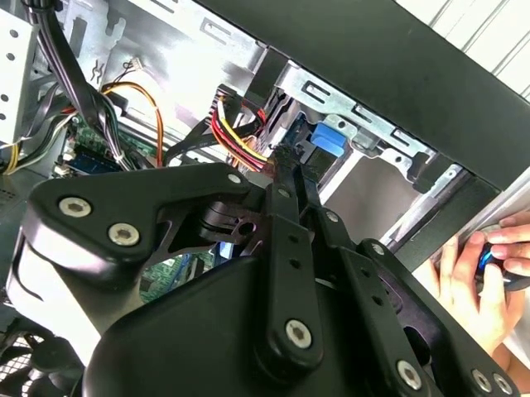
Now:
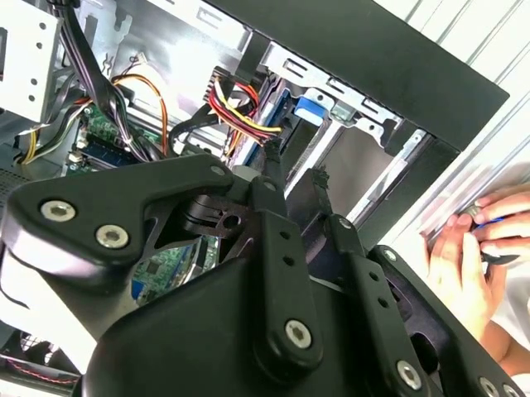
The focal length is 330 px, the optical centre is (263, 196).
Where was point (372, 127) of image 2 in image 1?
[398, 159]
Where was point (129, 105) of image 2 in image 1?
[122, 114]
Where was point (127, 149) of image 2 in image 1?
[118, 164]
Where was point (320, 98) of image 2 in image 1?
[342, 124]
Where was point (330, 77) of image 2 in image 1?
[356, 103]
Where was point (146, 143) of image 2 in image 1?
[139, 158]
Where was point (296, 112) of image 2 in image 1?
[313, 141]
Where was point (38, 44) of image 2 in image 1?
[9, 54]
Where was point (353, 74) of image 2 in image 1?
[384, 101]
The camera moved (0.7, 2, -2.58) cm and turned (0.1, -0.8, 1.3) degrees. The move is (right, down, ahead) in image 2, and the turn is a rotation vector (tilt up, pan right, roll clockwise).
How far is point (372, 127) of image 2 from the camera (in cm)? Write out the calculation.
Same point in image 1: (398, 159)
Lens distortion: small
Without the rotation = (398, 159) rotated by (-0.1, 0.8, -1.3) degrees = (403, 156)
Disparity in x = 403 − 372 = 31 px
Pixels from centre = 403 − 263 = 140 px
Depth = (focal length × move right − pixels from centre × move ahead) ÷ disparity = (330 × 0.7 − 140 × (-2.58)) ÷ 31 = (231 − (-361.2)) ÷ 31 = 592.2 ÷ 31 = 19.1 cm
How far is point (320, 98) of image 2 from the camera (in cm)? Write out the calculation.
Same point in image 1: (342, 124)
Lens distortion: small
Without the rotation = (342, 124) rotated by (-0.1, 0.8, -1.3) degrees = (345, 123)
Disparity in x = 345 − 320 = 25 px
Pixels from centre = 345 − 263 = 82 px
Depth = (focal length × move right − pixels from centre × move ahead) ÷ disparity = (330 × 0.7 − 82 × (-2.58)) ÷ 25 = (231 − (-211.56)) ÷ 25 = 442.56 ÷ 25 = 17.7 cm
